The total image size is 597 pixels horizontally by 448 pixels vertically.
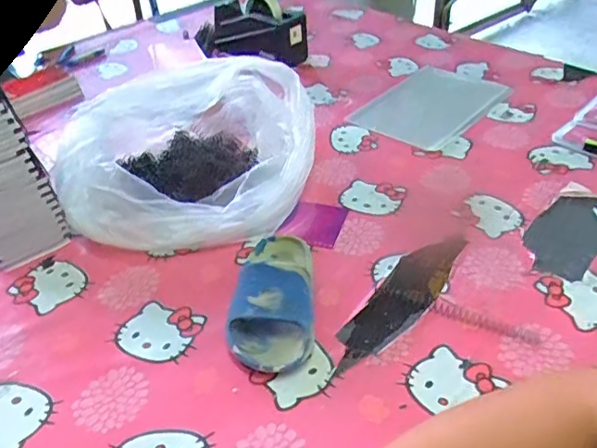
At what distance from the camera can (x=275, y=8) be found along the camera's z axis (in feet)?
3.33

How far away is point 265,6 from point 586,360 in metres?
0.83

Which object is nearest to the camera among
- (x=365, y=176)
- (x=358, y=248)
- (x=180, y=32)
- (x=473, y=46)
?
(x=358, y=248)

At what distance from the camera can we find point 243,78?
0.81m

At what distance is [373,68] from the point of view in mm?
1104

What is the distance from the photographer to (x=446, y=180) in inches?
28.55

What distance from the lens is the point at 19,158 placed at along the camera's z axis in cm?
58.2

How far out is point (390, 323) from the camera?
54.7 centimetres

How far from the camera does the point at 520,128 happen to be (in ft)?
2.71

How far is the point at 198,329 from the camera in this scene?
0.55 metres

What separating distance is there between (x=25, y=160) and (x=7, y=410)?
0.26 metres

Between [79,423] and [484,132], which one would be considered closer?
[79,423]

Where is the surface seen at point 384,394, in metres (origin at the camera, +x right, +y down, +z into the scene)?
(0.077, 0.153, 0.482)

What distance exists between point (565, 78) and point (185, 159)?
26.60 inches

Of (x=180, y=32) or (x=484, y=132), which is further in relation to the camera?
(x=180, y=32)

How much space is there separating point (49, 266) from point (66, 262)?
0.02 meters

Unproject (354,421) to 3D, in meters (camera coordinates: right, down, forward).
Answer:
(0.048, 0.171, 0.465)

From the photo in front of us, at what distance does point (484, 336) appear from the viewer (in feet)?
1.71

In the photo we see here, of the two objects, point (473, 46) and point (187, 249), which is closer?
point (187, 249)

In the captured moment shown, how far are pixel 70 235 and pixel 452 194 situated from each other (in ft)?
1.60

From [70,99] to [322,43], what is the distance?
0.56m

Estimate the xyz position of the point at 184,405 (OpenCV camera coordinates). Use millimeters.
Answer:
(-102, 163, 482)

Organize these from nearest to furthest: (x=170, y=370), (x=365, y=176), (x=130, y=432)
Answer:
(x=130, y=432)
(x=170, y=370)
(x=365, y=176)
